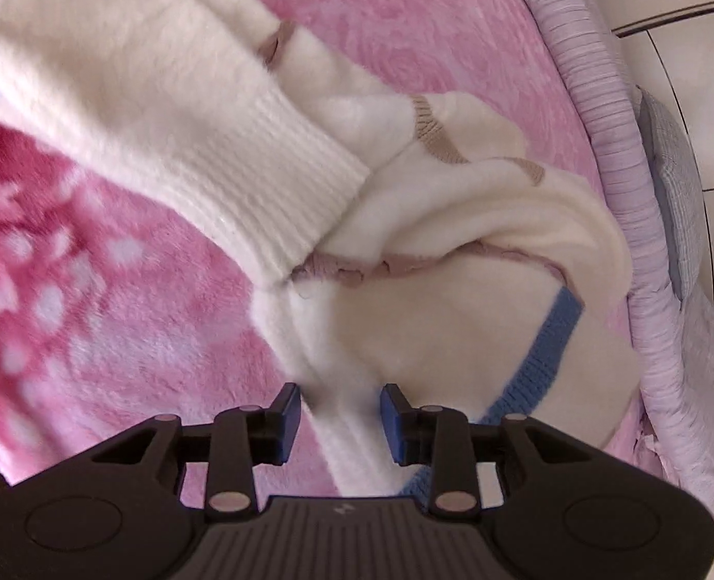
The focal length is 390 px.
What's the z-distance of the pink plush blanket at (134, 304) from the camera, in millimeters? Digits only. 151
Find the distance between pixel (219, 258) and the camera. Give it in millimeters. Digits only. 176
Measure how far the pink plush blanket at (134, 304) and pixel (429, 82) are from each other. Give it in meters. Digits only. 0.275
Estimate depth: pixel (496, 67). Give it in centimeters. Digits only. 38.2
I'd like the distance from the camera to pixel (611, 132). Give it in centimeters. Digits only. 52.7
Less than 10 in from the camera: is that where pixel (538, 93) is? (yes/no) No
